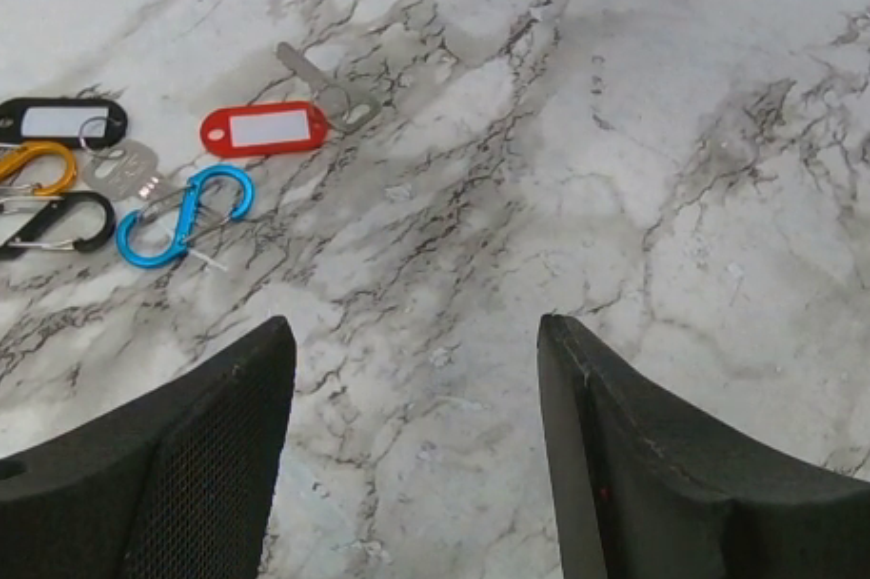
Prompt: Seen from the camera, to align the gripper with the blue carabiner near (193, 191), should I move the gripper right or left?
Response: left

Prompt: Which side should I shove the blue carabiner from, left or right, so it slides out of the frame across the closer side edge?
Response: right

